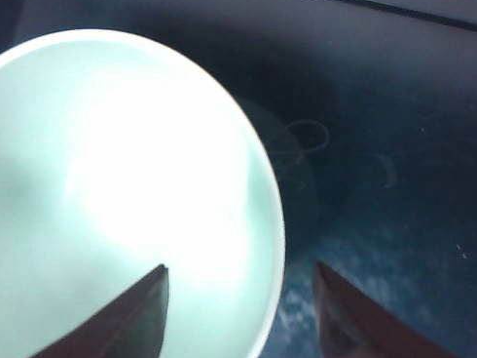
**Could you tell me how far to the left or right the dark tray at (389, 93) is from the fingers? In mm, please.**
54 mm to the right

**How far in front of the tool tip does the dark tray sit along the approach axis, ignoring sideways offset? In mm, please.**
about 56 mm

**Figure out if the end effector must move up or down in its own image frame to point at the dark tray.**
up

